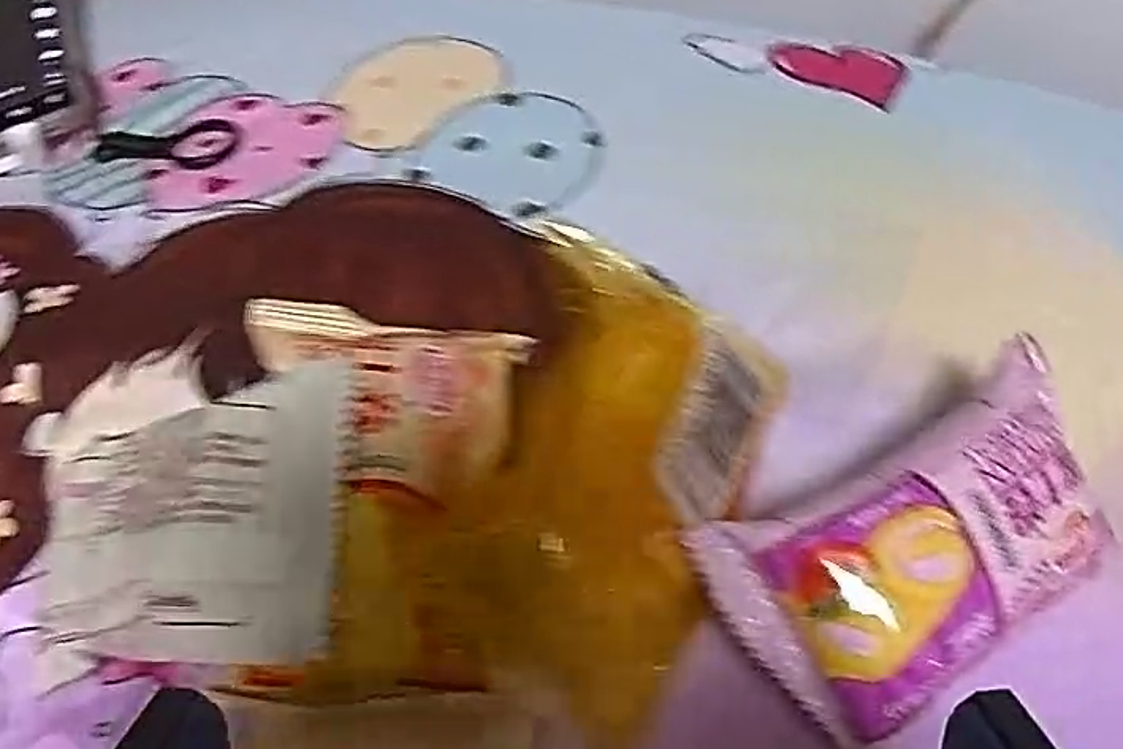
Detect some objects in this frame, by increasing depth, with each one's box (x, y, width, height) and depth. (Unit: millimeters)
white paper packet: [40, 359, 310, 325]; 170 mm
yellow snack package: [233, 299, 299, 406]; 204 mm

